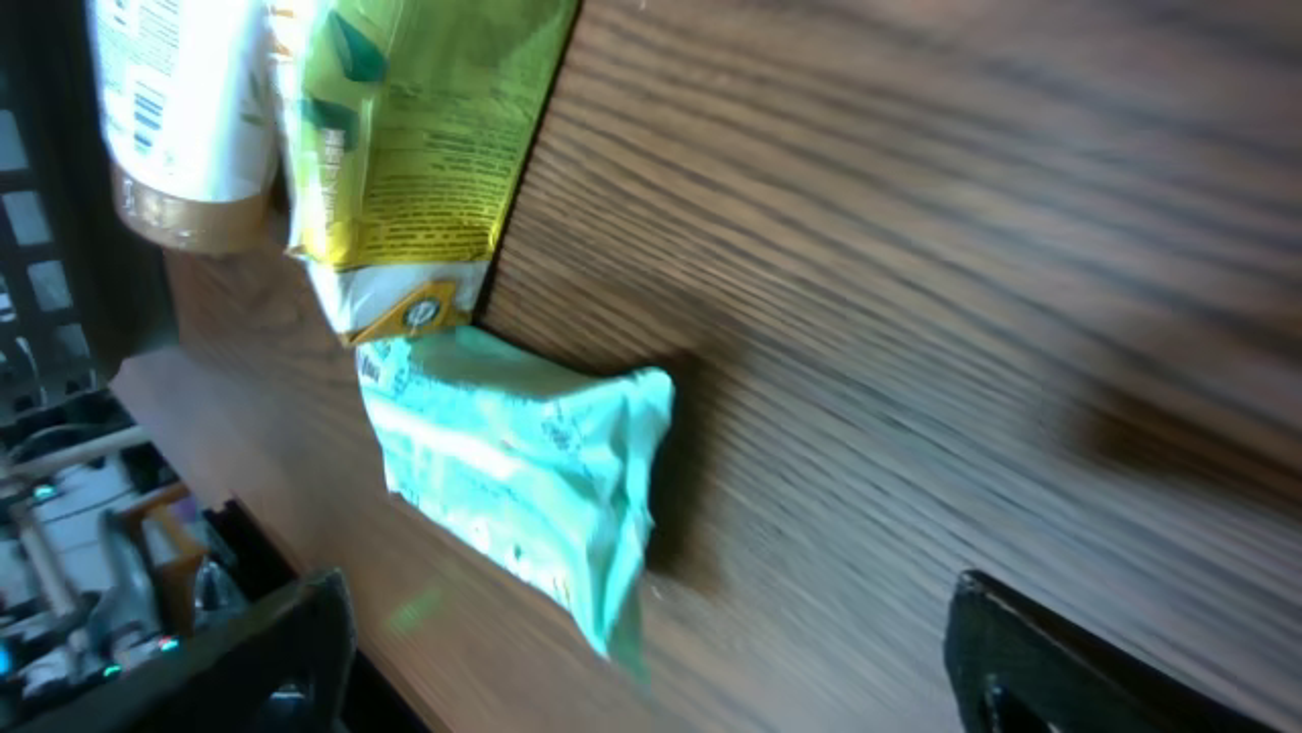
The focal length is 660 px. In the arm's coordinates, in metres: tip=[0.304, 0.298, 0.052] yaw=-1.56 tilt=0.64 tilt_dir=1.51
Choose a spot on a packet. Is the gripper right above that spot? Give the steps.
Packet: at (517, 438)
Going straight down, the gripper lands at: (812, 448)
Offset right in the image ≈ -0.062 m
Offset up in the image ≈ -0.007 m
Image right, in the arm's axes = (cos(yaw), sin(yaw)) = (cos(-1.56), sin(-1.56)) = (0.011, -1.000)
Image up, in the arm's axes = (-sin(yaw), cos(yaw)) = (1.000, 0.011)
Move = offset right × image right + offset up × image up = -0.062 × (0.011, -1.000) + (-0.007) × (1.000, 0.011) = (-0.008, 0.062) m
Goal = tip + move = (0.304, 0.298) + (-0.008, 0.062) = (0.296, 0.360) m
Length of the move = √((-0.008)² + 0.062²) = 0.063 m
Lined up (within 0.02 m)? 0.063 ≥ 0.02, so no
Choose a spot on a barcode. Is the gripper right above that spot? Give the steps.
Barcode: at (147, 94)
Going straight down, the gripper lands at: (812, 448)
Offset right in the image ≈ -0.192 m
Offset up in the image ≈ 0.069 m
Image right, in the arm's axes = (cos(yaw), sin(yaw)) = (cos(-1.56), sin(-1.56)) = (0.011, -1.000)
Image up, in the arm's axes = (-sin(yaw), cos(yaw)) = (1.000, 0.011)
Move = offset right × image right + offset up × image up = -0.192 × (0.011, -1.000) + 0.069 × (1.000, 0.011) = (0.067, 0.193) m
Goal = tip + move = (0.304, 0.298) + (0.067, 0.193) = (0.371, 0.491) m
Length of the move = √(0.067² + 0.193²) = 0.204 m
Lined up (within 0.02 m)? 0.204 ≥ 0.02, so no
